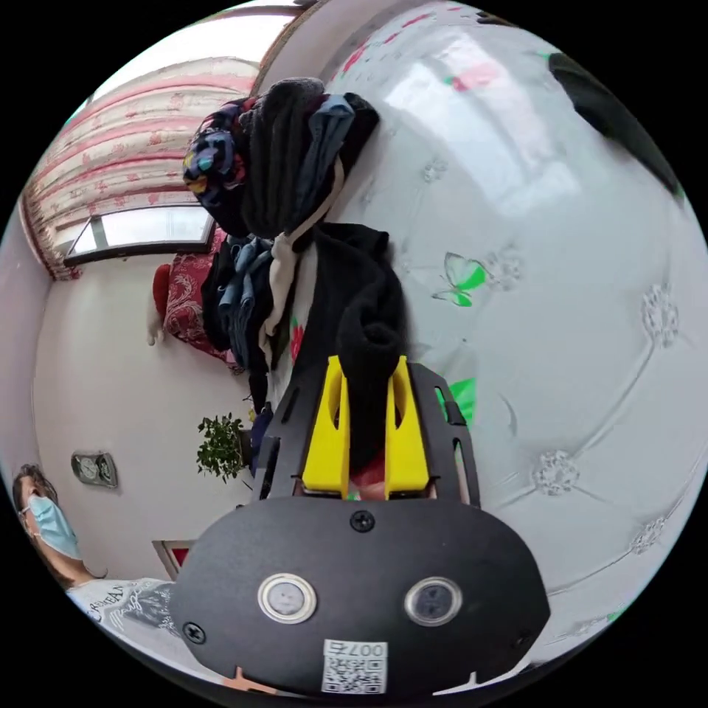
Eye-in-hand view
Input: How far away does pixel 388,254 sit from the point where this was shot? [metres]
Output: Around 0.242 metres.
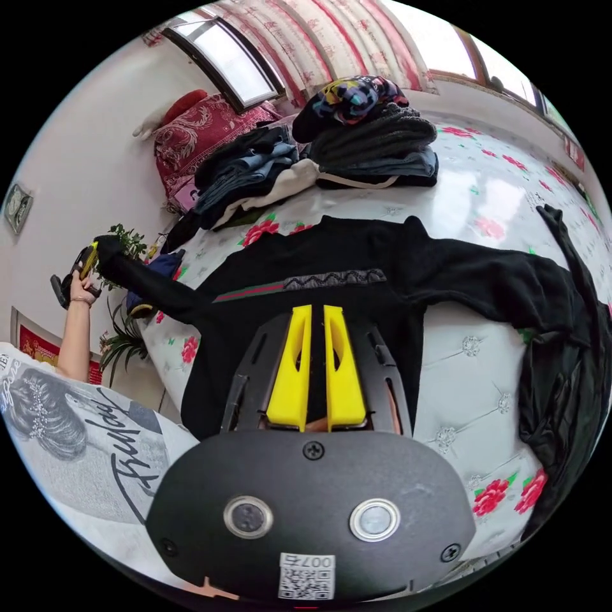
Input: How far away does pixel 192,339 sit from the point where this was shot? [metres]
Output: Around 0.509 metres.
